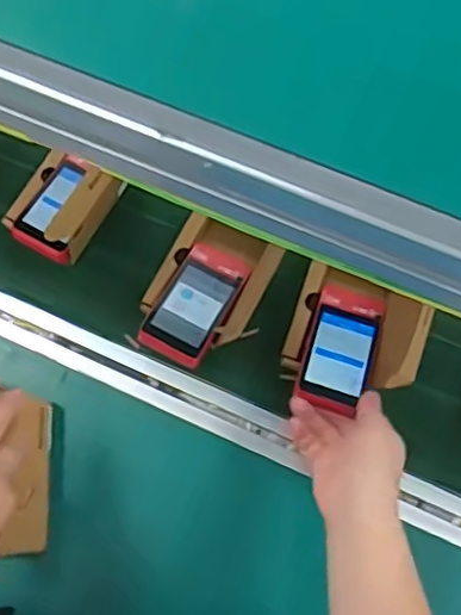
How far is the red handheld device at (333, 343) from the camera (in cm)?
64.3
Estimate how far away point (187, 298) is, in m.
0.648
